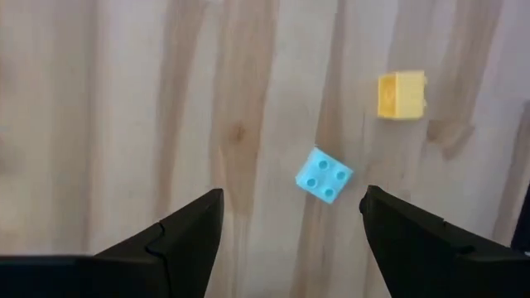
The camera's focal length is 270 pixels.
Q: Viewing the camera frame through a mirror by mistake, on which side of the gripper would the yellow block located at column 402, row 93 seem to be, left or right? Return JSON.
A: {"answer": "left"}
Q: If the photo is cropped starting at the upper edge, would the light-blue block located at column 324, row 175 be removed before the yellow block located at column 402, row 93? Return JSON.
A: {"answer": "no"}
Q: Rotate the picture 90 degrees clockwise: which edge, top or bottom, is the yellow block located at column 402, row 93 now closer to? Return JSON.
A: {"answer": "bottom"}
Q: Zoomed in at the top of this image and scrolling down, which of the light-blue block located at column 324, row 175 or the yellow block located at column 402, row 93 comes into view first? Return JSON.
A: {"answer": "the yellow block"}
